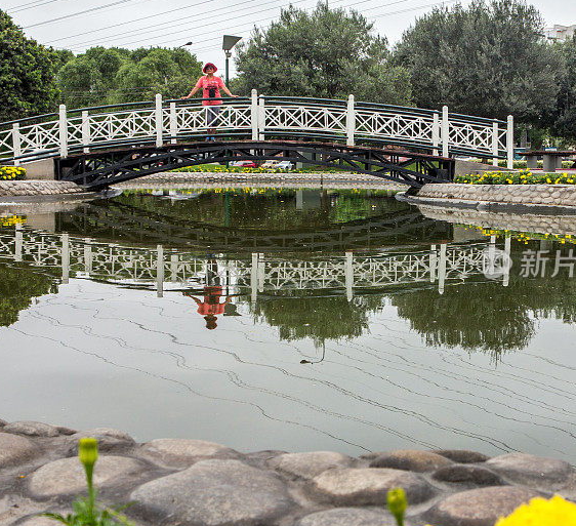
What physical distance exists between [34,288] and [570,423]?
20.1 feet

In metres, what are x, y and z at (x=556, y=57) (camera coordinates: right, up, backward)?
(13.79, 10.55, -39.20)

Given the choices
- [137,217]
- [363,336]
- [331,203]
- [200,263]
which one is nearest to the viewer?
[363,336]

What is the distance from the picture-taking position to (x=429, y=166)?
26.0 m

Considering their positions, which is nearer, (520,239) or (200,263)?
(200,263)

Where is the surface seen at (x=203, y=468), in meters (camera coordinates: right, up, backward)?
(-0.34, -0.82, -3.09)

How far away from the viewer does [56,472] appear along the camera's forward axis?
10.2 feet

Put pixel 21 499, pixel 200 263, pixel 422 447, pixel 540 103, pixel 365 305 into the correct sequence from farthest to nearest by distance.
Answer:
1. pixel 540 103
2. pixel 200 263
3. pixel 365 305
4. pixel 422 447
5. pixel 21 499

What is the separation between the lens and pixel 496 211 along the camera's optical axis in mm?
19625

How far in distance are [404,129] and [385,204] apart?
2485 millimetres

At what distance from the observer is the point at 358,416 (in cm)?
430

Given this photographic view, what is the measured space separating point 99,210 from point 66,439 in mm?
16985

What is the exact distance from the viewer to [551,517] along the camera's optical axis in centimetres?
122

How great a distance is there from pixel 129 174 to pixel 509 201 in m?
12.5

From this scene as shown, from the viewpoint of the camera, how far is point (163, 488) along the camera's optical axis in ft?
9.41

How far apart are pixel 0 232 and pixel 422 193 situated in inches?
562

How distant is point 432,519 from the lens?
2.67m

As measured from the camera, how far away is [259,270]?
384 inches

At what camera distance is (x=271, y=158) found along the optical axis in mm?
23758

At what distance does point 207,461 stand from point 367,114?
21.8 metres

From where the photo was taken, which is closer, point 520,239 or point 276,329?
point 276,329

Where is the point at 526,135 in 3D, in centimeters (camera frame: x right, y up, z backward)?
(1567, 836, -5011)

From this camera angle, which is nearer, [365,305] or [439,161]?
[365,305]
